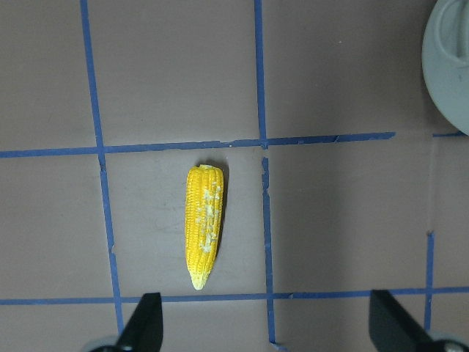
Q: How much left-right adjustment before the fingers are lined up with the corn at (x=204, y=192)? Tell me briefly.
A: 2.3 in to the left, more or less.
Q: how much further does the gripper need to advance to be level with the corn
Tell me briefly.
A: About 11.5 in.
